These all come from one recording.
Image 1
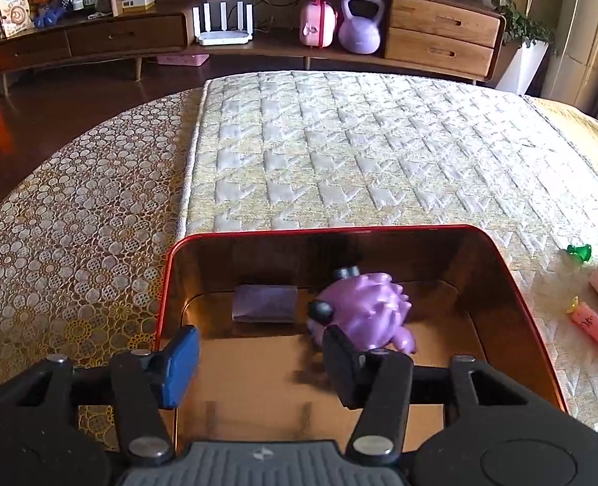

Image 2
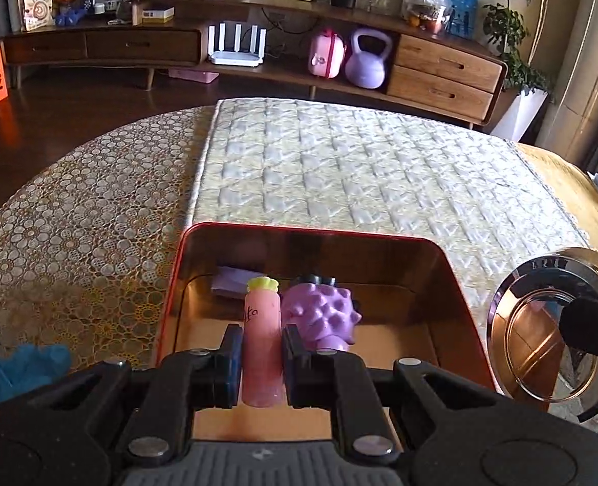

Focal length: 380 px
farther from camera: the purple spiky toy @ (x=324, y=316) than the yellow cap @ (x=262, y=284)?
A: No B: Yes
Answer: B
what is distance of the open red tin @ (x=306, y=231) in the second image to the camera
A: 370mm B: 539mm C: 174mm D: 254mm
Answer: D
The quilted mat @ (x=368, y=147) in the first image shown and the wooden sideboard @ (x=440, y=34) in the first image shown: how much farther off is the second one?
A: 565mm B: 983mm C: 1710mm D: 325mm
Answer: B
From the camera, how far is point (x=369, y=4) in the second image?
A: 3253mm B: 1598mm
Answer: B
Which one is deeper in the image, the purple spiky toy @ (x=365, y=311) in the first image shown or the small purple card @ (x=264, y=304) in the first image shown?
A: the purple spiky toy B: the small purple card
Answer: B
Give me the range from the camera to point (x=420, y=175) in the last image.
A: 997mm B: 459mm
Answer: B
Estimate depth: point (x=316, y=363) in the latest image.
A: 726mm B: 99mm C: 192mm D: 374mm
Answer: B
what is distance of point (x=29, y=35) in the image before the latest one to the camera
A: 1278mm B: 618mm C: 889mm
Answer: A
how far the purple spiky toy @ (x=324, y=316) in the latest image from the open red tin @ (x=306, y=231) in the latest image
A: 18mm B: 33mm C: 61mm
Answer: C
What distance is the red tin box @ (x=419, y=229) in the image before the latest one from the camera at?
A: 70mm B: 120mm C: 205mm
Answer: C
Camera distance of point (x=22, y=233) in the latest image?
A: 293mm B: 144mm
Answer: A
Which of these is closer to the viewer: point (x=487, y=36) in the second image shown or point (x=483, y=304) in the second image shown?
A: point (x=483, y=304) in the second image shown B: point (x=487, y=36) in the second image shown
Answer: A
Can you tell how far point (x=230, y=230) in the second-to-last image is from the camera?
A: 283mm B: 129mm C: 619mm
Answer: A
